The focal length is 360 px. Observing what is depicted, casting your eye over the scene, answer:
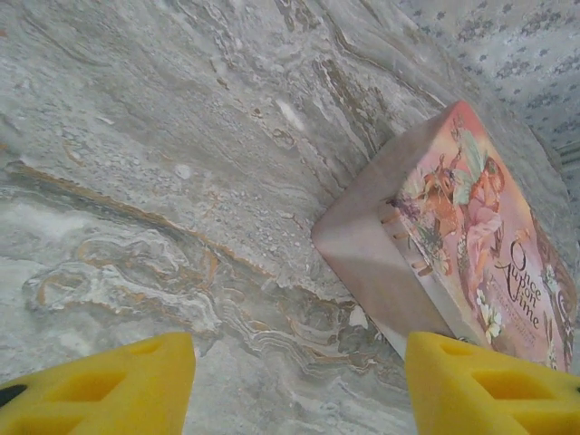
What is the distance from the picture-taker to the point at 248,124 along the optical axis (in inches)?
10.83

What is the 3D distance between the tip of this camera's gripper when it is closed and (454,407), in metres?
0.040

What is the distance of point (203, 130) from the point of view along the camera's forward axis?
25.0 cm

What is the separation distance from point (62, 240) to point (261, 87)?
0.618ft

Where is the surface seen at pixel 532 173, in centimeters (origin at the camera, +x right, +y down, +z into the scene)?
(42.4, -7.6, 61.0)

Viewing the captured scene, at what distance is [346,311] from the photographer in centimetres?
29.0

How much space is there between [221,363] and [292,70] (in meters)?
0.251

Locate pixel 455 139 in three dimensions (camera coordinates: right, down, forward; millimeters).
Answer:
(134, -63, 283)

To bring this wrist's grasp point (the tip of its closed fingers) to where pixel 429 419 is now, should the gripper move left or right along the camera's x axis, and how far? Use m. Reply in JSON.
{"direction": "right", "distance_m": 0.030}

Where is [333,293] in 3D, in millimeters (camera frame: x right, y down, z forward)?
(36, 61, 286)

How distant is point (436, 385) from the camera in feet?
0.244

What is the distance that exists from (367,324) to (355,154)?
0.159m

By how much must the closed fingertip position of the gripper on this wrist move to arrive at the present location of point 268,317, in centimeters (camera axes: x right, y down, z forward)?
(-1.5, 3.5, 15.3)

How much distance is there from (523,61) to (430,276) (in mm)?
514

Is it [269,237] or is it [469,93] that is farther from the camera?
[469,93]

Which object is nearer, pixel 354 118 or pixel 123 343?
pixel 123 343

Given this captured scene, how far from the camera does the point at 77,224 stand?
7.47 inches

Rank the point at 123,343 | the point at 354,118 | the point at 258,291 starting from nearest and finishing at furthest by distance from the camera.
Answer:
the point at 123,343 < the point at 258,291 < the point at 354,118

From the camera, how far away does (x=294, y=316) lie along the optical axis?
0.850 ft

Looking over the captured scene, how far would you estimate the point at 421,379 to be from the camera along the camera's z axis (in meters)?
0.082

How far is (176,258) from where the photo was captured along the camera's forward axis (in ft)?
0.713

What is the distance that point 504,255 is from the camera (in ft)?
0.950

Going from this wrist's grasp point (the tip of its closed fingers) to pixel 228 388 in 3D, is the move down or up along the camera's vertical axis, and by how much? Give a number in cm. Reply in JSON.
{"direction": "down", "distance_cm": 7.0}

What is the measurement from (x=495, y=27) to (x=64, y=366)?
0.628m

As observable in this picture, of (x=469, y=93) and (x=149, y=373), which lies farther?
(x=469, y=93)

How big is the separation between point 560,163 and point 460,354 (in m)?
0.849

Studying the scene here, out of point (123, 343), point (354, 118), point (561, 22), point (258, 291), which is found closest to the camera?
point (123, 343)
